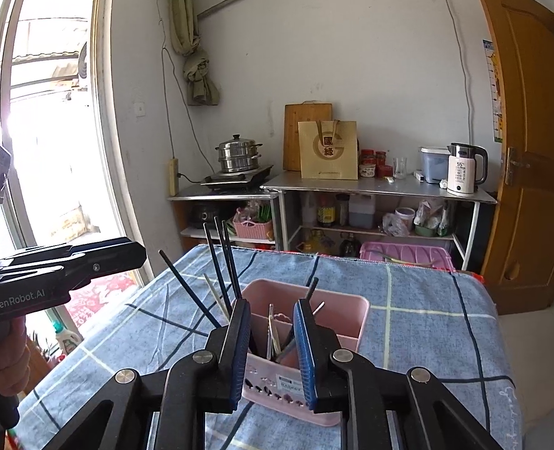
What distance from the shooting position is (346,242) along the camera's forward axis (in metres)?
1.636

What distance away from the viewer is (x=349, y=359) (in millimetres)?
76

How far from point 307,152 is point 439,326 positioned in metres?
1.148

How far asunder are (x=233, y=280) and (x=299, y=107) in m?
1.486

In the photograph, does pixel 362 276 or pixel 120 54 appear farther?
pixel 120 54

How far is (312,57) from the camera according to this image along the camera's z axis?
1.374m

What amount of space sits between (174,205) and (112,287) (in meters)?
0.958

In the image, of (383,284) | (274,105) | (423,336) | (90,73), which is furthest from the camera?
(274,105)

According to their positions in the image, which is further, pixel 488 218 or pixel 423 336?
pixel 488 218

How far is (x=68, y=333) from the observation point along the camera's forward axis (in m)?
0.879

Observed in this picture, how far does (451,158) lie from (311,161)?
73.8cm

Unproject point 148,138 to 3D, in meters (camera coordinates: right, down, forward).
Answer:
(-0.759, -0.527, 1.333)

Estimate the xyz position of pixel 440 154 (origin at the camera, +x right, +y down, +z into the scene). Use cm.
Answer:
(86.5, -38.9, 111.9)

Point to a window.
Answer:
[51,130]

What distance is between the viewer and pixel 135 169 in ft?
4.232

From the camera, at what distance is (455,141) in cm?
123.0

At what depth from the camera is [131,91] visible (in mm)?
1157

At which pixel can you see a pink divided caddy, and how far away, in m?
[349, 309], 0.275 m

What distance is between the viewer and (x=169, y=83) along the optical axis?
54.78 inches
